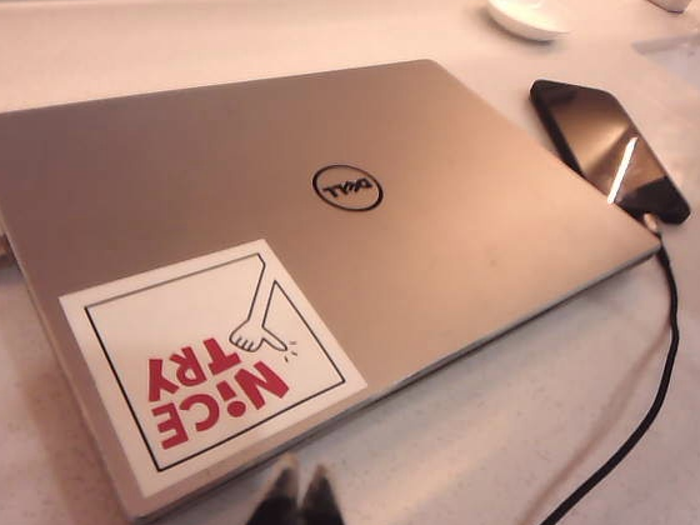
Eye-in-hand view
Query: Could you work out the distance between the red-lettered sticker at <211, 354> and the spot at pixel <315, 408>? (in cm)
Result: 4.6 centimeters
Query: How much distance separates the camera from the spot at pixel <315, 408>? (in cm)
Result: 21.8 centimeters
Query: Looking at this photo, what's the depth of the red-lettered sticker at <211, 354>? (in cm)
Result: 22.4 centimeters
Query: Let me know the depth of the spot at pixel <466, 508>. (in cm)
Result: 22.6 centimeters
